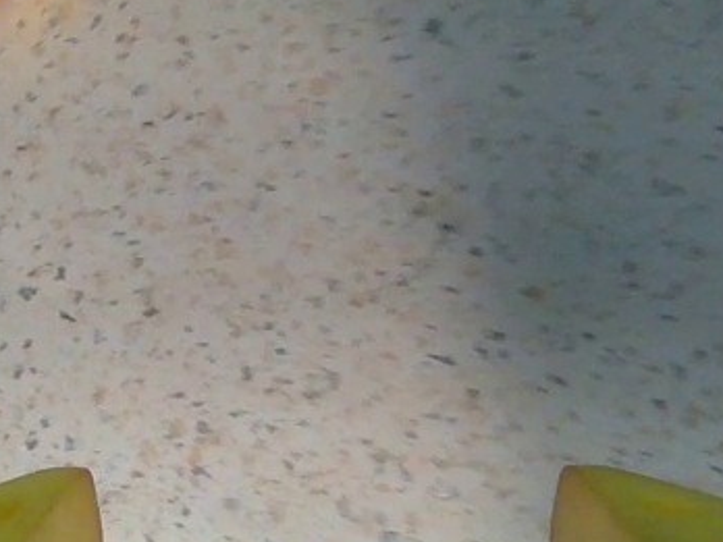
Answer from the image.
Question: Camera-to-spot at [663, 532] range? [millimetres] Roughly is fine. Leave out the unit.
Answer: 76

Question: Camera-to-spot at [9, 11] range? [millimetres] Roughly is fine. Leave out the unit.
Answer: 188

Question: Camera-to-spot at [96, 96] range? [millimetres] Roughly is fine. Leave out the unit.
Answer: 184

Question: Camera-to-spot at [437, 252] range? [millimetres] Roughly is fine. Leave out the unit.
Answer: 169

